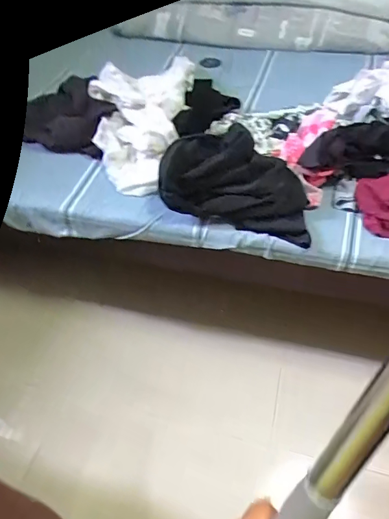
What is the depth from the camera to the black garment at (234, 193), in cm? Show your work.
Edge pixels: (161, 159), (307, 199)
True size across the line of sight ≈ 34.0 cm
Size in the image = sqrt((307 - 161)^2 + (199 - 159)^2) = 151 px
Focal length ≈ 410 px
Depth = focal length * true size / size in the image = 410 * 34.0 / 151 = 92.3 cm
